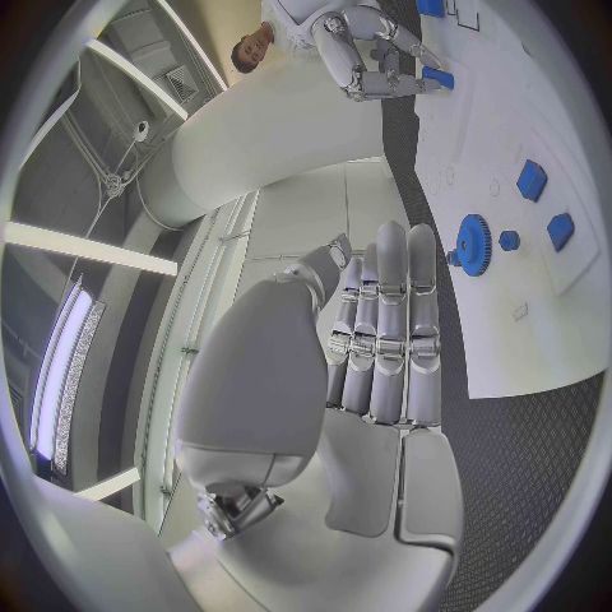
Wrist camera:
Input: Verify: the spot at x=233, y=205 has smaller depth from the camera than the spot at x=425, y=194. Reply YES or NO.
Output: NO
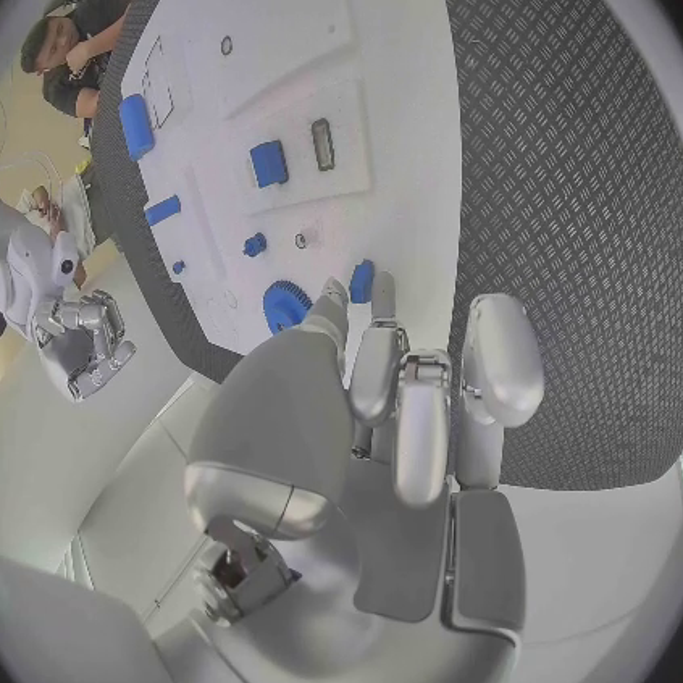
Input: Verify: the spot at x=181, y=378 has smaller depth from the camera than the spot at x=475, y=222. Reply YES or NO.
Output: NO
